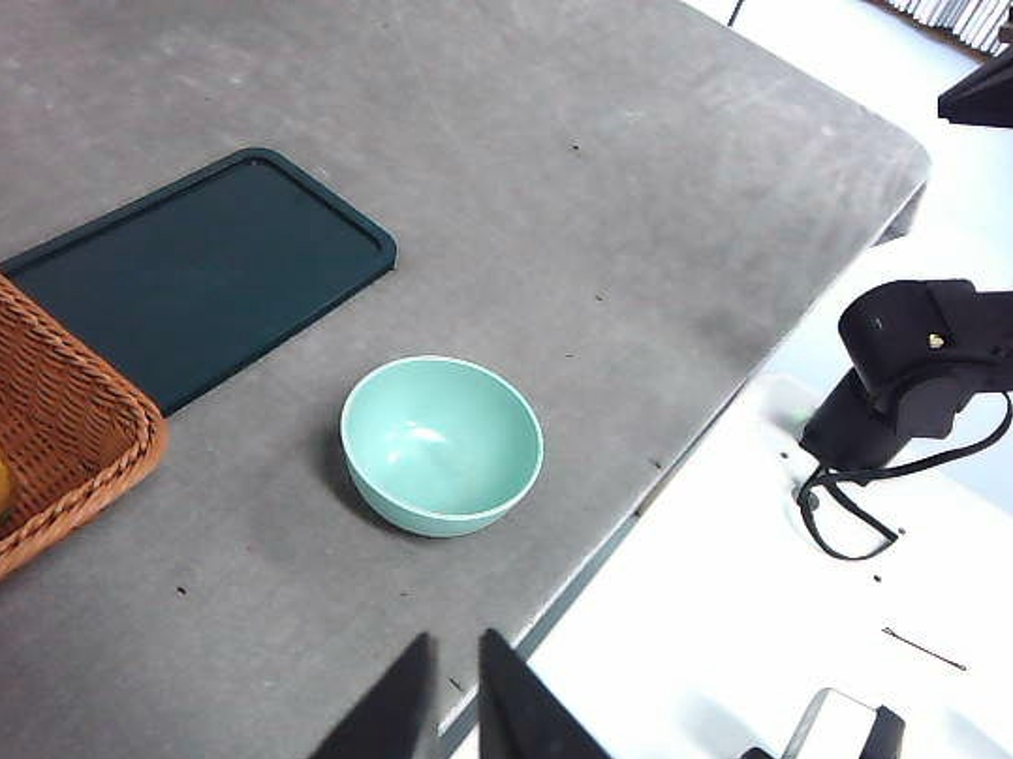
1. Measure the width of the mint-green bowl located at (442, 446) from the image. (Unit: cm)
12.3 centimetres
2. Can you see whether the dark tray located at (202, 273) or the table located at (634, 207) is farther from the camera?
The table
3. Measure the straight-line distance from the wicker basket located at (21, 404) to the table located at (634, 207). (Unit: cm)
52.4 centimetres
